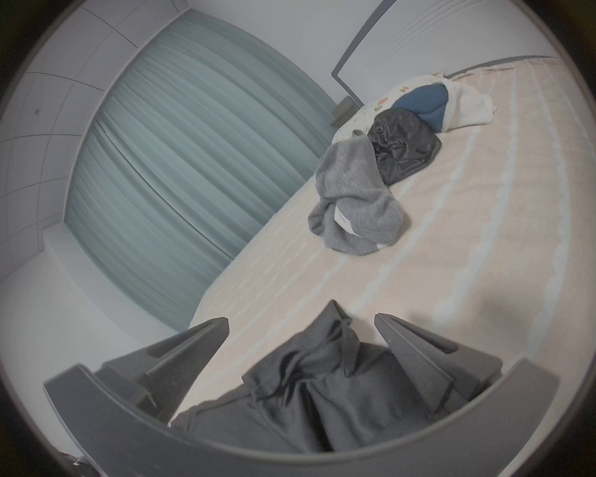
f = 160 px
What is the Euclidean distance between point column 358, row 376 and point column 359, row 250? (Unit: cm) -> 14.7 cm
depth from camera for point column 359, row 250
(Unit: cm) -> 20.8 cm
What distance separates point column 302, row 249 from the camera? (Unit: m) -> 0.370 m
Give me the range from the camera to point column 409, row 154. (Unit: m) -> 0.232 m
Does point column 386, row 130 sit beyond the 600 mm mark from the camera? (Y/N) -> N
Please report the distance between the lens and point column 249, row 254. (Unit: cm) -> 81.0 cm
